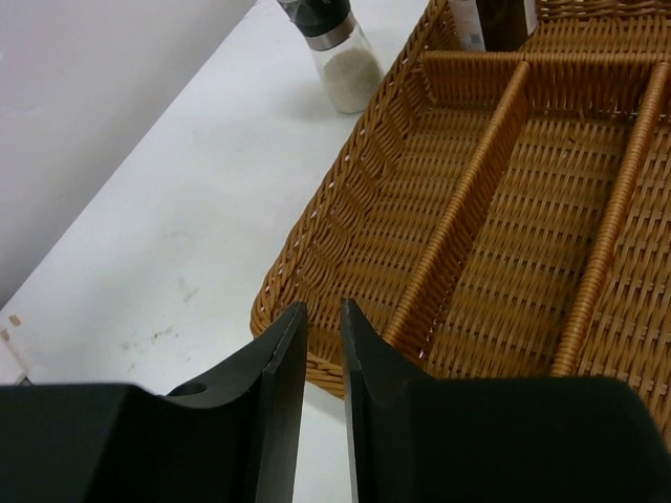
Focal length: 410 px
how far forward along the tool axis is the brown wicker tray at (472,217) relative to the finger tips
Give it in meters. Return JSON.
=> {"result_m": 0.122}
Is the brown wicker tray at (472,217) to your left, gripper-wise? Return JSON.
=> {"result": false}
